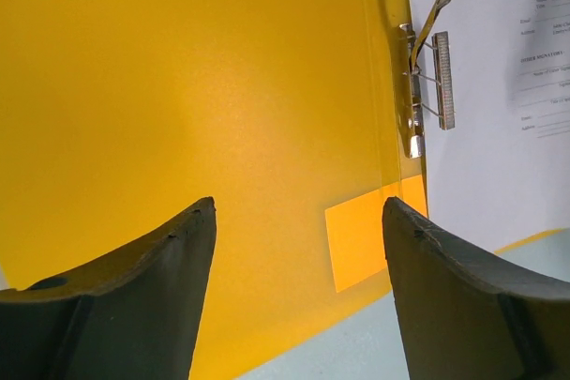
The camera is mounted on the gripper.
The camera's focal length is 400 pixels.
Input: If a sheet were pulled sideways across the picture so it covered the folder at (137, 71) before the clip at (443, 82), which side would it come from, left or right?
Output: left
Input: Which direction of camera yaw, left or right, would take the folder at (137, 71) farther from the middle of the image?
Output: right
